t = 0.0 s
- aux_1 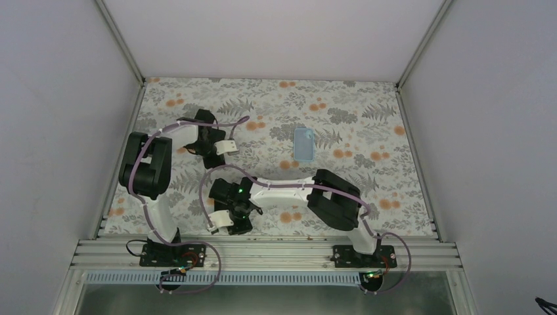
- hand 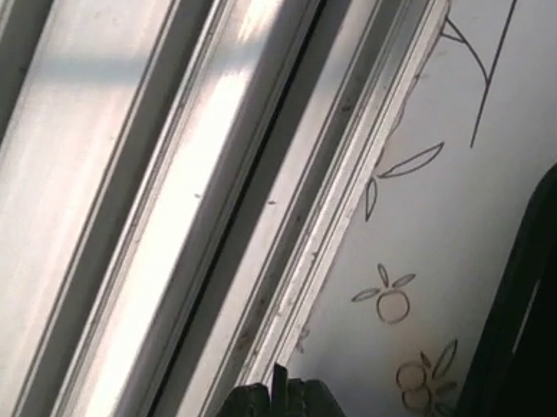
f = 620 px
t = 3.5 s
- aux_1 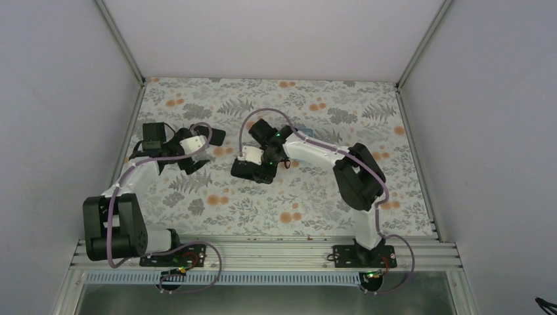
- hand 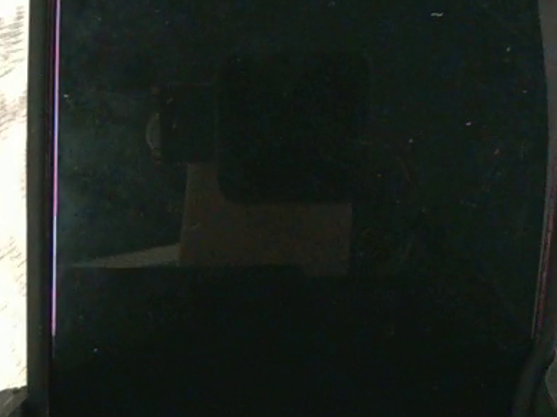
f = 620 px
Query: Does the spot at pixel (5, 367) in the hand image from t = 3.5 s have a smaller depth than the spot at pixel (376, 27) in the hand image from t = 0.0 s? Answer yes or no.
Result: no
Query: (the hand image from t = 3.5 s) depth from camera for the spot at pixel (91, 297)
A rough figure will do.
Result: approximately 8 cm
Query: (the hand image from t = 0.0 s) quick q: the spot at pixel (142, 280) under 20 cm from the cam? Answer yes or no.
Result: yes
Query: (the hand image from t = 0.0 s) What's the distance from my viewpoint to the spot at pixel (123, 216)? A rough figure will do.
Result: approximately 11 cm
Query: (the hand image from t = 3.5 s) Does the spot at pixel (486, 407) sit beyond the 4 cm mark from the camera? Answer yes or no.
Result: yes
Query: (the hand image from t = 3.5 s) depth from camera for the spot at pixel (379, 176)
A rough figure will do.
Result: approximately 8 cm
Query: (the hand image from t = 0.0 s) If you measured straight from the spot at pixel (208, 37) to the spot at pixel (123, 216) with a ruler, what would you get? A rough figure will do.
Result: approximately 4 cm
